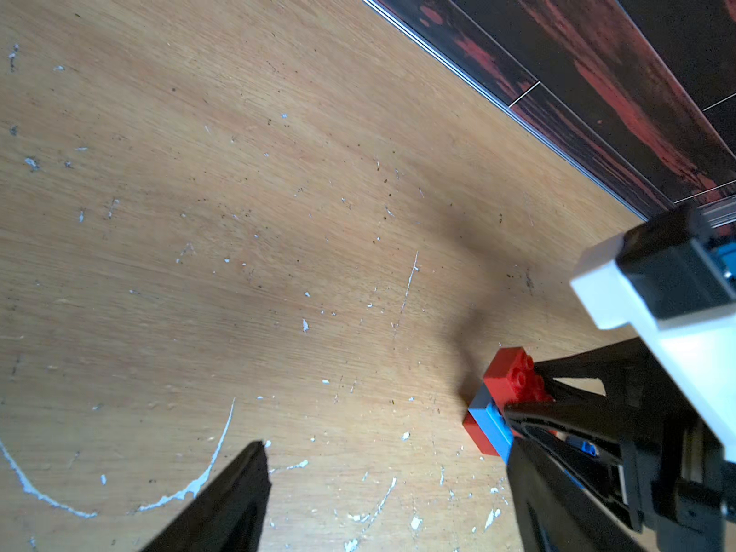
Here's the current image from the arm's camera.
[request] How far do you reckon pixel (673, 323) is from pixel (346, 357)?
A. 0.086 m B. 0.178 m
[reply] B
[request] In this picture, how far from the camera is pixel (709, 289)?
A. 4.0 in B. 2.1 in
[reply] A
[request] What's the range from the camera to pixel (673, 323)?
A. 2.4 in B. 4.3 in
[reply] B
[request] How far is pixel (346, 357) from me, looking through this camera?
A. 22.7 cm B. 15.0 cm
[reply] A
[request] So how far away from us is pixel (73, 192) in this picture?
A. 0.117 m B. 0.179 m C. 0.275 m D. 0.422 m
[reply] B
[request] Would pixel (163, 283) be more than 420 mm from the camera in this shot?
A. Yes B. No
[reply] B
